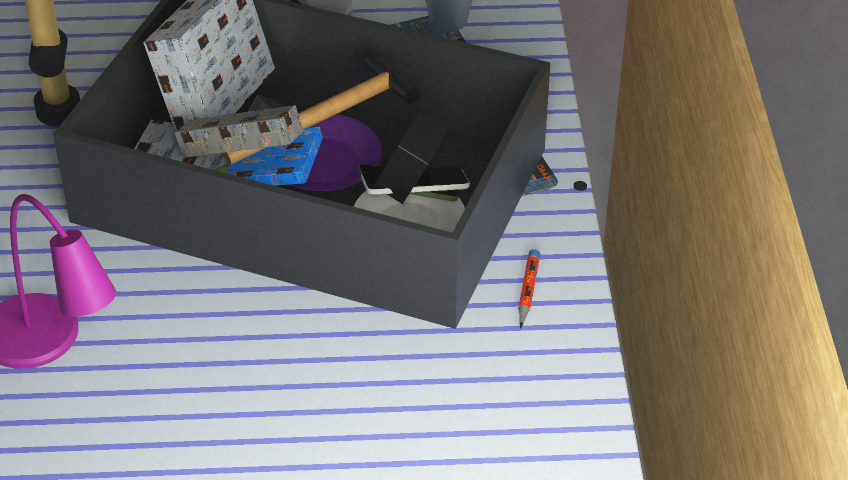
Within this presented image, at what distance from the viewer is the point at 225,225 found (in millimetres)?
2478

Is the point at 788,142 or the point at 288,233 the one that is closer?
the point at 288,233

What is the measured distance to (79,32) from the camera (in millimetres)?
2924

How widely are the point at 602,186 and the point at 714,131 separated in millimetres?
1361

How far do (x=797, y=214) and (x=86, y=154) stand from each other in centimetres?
200.2

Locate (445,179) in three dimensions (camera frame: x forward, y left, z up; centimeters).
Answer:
(251.6, -3.0, 8.6)

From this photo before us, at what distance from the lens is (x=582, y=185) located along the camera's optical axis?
2.657 m

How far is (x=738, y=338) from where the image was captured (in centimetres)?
257.8

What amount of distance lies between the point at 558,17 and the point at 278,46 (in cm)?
49.7

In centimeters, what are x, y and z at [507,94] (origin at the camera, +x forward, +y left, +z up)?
(265.5, -12.5, 21.7)

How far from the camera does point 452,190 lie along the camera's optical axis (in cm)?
258.9

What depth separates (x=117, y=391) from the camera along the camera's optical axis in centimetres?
236.4

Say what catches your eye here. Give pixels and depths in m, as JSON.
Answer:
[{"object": "marker", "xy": [528, 285], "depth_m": 2.486}]

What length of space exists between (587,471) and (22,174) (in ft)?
3.243

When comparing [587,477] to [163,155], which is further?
[163,155]

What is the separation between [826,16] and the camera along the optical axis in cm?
452.4

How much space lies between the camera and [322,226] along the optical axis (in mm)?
2407
